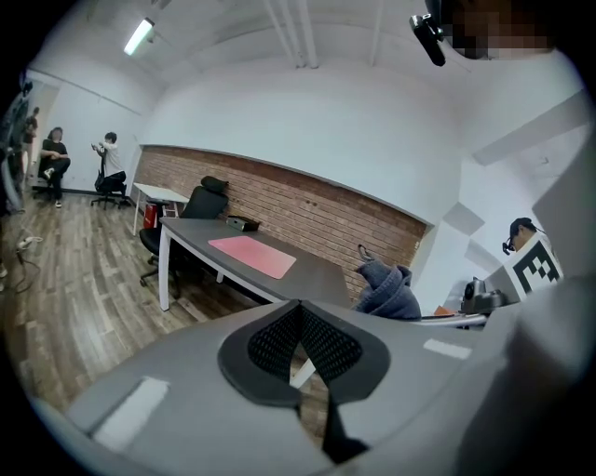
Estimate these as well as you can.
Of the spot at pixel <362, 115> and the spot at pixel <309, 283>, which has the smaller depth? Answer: Looking at the spot at pixel <362, 115> and the spot at pixel <309, 283>, what sits nearer the lens is the spot at pixel <309, 283>.
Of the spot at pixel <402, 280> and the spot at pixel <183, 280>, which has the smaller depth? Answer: Looking at the spot at pixel <402, 280> and the spot at pixel <183, 280>, what sits nearer the lens is the spot at pixel <402, 280>.
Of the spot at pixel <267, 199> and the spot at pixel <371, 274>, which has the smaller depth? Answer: Looking at the spot at pixel <267, 199> and the spot at pixel <371, 274>, what sits nearer the lens is the spot at pixel <371, 274>.
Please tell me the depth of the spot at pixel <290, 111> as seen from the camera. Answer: The distance from the camera to the spot at pixel <290, 111> is 45.1 inches.
